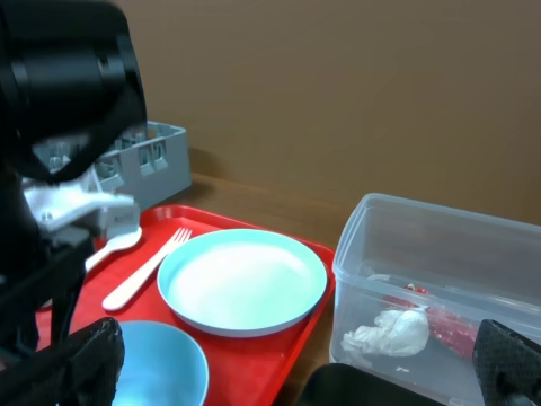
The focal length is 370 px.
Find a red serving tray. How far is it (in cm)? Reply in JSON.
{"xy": [250, 362], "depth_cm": 31.7}
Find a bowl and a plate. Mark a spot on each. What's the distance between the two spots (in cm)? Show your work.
Bowl: at (165, 371), depth ~ 28.5 cm
Plate: at (242, 277), depth ~ 42.1 cm
Offset in the image plane ~ 6.1 cm
Depth offset = 42.1 - 28.5 = 13.6 cm
Distance = sqrt(offset in the image plane**2 + depth offset**2) = sqrt(6.1**2 + 13.6**2) = 14.9 cm
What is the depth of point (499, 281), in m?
0.412
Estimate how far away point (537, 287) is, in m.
0.400
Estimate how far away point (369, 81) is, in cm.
55.4
